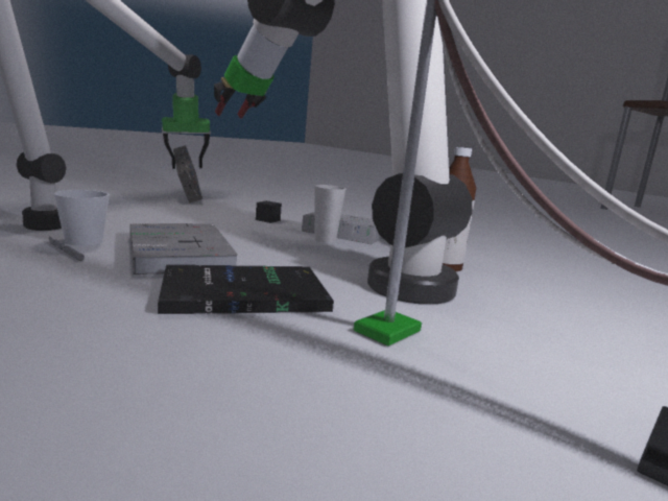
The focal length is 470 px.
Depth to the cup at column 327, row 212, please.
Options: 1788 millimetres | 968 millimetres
968 millimetres
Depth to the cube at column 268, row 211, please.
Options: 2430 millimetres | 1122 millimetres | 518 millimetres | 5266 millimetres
1122 millimetres
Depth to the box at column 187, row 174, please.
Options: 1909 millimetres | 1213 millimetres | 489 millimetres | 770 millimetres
1213 millimetres
